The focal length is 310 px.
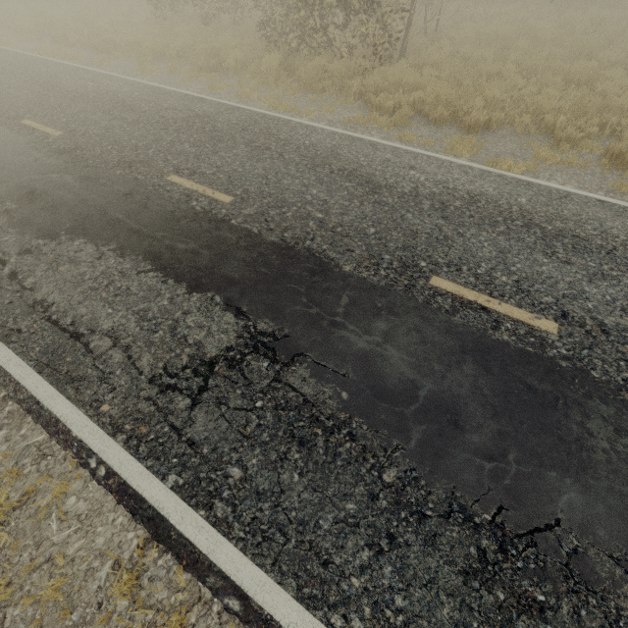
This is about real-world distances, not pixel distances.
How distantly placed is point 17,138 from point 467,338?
32.1ft

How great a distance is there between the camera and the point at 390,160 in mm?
6262

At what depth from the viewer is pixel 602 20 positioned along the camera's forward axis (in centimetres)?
1252

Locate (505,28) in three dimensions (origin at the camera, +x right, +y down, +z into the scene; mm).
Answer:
(7288, -10830, 11930)

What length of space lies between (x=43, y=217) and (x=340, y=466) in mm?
5975

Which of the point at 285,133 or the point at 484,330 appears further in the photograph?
the point at 285,133

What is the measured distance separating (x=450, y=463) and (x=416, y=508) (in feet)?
1.65

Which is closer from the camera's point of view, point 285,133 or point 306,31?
point 285,133

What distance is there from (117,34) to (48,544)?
667 inches

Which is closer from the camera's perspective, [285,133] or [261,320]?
[261,320]

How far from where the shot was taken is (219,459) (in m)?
2.89

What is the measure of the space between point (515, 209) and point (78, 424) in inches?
262

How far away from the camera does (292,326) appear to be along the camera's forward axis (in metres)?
3.72

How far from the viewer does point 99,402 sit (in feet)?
10.7

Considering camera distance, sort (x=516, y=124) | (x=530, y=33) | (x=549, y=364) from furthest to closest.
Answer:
(x=530, y=33) > (x=516, y=124) > (x=549, y=364)

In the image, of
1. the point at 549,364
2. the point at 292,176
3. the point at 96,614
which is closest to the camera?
the point at 96,614

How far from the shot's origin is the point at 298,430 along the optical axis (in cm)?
302

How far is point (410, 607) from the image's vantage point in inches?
89.3

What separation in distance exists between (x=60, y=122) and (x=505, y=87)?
11.0m

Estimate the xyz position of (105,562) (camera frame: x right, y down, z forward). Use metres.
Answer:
(-1.72, 2.05, 2.58)

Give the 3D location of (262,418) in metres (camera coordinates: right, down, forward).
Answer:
(-0.51, 1.03, 3.10)

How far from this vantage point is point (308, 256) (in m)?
4.44

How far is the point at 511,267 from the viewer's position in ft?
14.0
